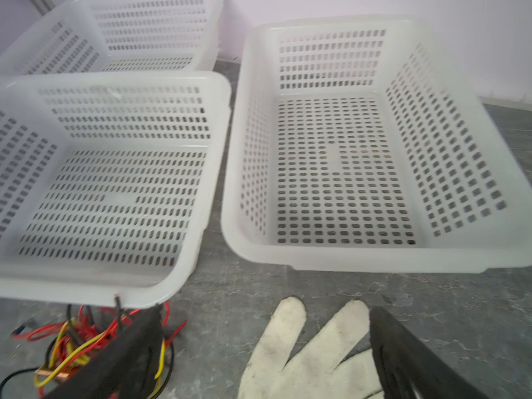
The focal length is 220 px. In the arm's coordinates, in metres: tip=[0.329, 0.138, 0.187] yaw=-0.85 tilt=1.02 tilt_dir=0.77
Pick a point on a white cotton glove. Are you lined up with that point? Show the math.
White cotton glove: pixel (313, 377)
Where the gripper would land if lowered straight down: (277, 331)
Offset right in the picture ≈ 0.034 m
Offset up in the picture ≈ -0.037 m
Picture right, in the arm's axes = (cos(yaw), sin(yaw)) = (cos(-0.85), sin(-0.85)) = (0.660, -0.751)
Picture up, in the arm's axes = (-sin(yaw), cos(yaw)) = (0.751, 0.660)
Move = offset right * picture right + offset up * picture up = 0.034 * (0.660, -0.751) + (-0.037) * (0.751, 0.660) = (-0.005, -0.050) m
New position = tip + move = (0.329, 0.138) + (-0.005, -0.050) = (0.324, 0.088) m
Length of the move = sqrt((-0.005)^2 + (-0.050)^2) = 0.050 m
Lined up (within 0.02 m)? 0.050 >= 0.02, so no
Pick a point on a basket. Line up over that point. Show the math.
Basket: pixel (375, 178)
Where the gripper would land if lowered straight down: (277, 331)
Offset right in the picture ≈ 0.147 m
Offset up in the picture ≈ 0.173 m
Picture right, in the arm's axes = (cos(yaw), sin(yaw)) = (cos(-0.85), sin(-0.85)) = (0.660, -0.751)
Picture up, in the arm's axes = (-sin(yaw), cos(yaw)) = (0.751, 0.660)
Move = offset right * picture right + offset up * picture up = 0.147 * (0.660, -0.751) + 0.173 * (0.751, 0.660) = (0.227, 0.004) m
New position = tip + move = (0.329, 0.138) + (0.227, 0.004) = (0.556, 0.142) m
Length of the move = sqrt(0.227^2 + 0.004^2) = 0.227 m
Already lined up (within 0.02 m)? 0.227 >= 0.02, so no
